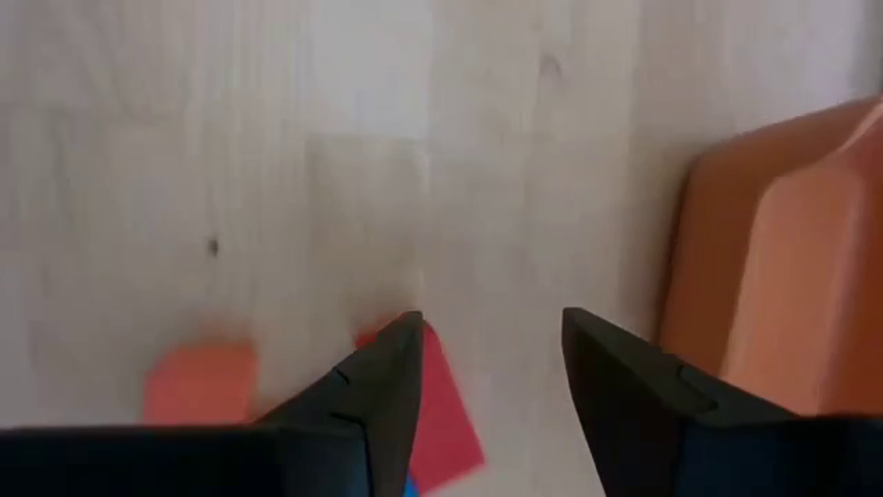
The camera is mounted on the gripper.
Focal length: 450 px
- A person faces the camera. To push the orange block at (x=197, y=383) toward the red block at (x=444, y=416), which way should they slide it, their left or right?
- left
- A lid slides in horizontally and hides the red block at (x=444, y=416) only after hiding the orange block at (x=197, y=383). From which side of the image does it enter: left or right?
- left
